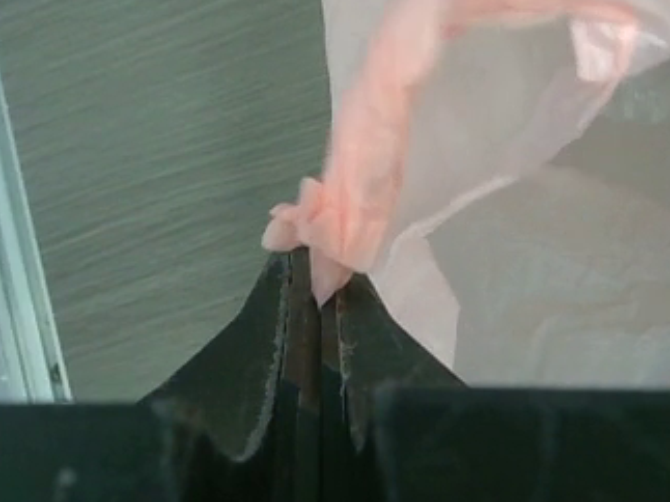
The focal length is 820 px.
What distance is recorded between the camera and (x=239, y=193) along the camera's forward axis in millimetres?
414

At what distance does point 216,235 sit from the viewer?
0.419 meters

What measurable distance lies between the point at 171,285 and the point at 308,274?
313 millimetres

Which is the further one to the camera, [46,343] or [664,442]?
[46,343]

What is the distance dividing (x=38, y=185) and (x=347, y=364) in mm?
396

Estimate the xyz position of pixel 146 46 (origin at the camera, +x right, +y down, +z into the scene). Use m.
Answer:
(-0.101, -0.109, 0.425)

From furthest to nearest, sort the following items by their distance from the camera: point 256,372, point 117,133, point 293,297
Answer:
point 117,133 → point 293,297 → point 256,372

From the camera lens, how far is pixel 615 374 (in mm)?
357

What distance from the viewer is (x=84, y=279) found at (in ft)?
1.449

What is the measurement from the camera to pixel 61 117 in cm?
44.1

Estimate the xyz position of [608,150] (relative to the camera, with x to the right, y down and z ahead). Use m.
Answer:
(0.122, -0.045, 0.359)

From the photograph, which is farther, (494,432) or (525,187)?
(525,187)

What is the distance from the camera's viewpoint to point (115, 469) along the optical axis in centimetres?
3.3

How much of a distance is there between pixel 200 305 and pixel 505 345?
0.156m

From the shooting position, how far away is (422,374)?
87 mm

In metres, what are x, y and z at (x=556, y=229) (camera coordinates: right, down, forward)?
(0.099, -0.010, 0.364)

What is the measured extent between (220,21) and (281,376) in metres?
0.355

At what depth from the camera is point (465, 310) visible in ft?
1.213

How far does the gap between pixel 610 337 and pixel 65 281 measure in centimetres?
28.0

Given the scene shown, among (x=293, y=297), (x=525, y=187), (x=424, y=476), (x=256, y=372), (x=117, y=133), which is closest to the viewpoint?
(x=424, y=476)

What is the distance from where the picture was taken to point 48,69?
0.442 m

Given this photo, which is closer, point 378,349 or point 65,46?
point 378,349

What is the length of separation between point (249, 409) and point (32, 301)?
409 mm
